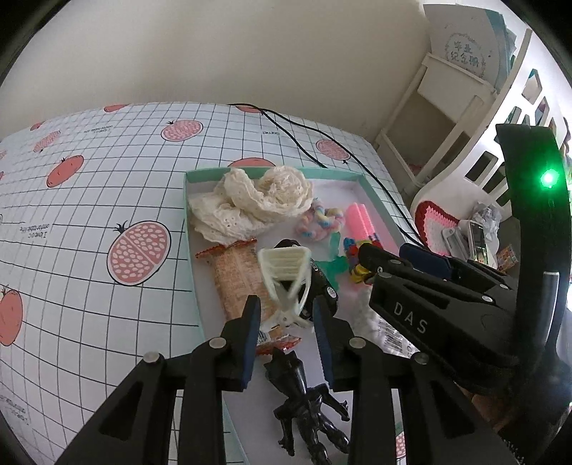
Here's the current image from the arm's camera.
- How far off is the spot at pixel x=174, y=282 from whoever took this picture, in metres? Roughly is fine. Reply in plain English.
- The camera is 0.17 m from the spot at pixel x=174, y=282.
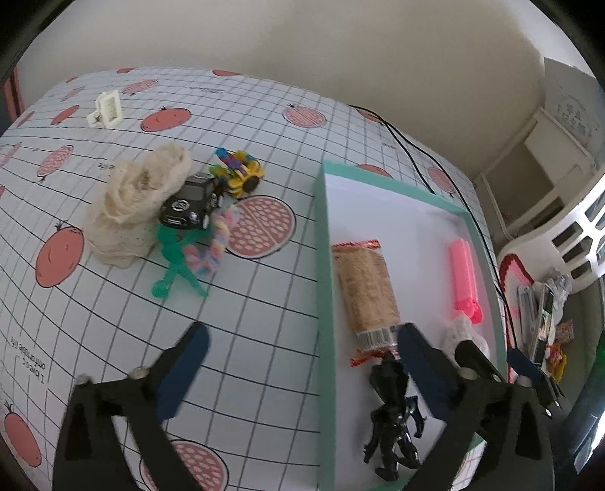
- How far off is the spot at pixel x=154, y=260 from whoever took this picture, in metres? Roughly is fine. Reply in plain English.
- The camera is 0.16 m from the spot at pixel x=154, y=260.
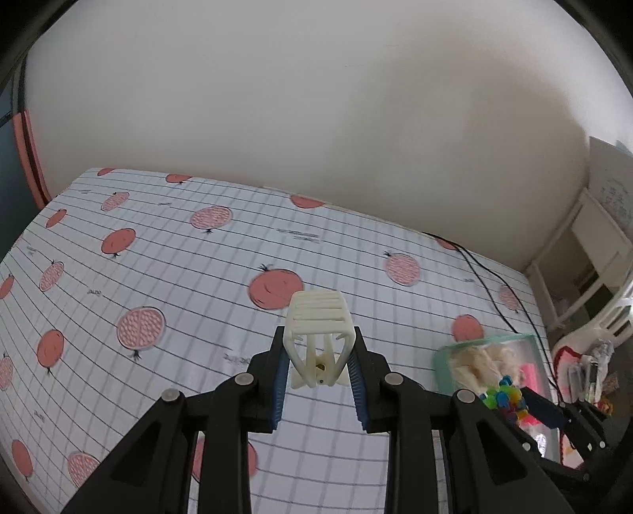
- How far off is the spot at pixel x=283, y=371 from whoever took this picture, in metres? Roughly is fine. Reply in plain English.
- The camera is 0.09 m from the spot at pixel x=283, y=371.
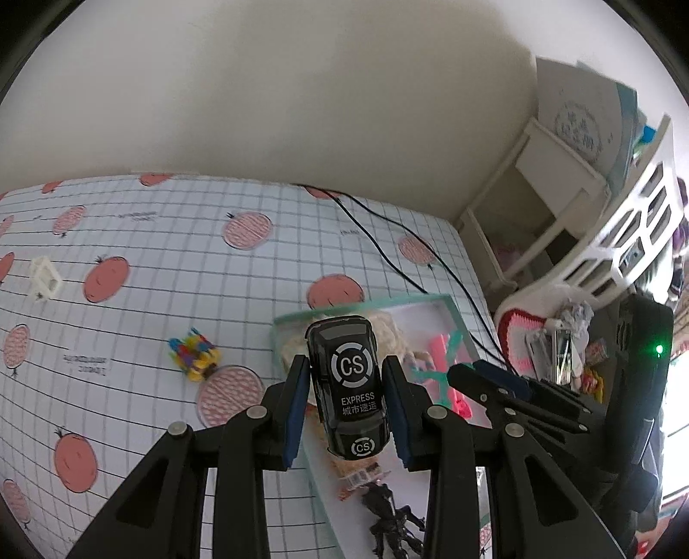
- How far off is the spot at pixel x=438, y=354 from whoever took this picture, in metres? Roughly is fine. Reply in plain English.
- The camera is 0.29 m from the spot at pixel x=438, y=354.
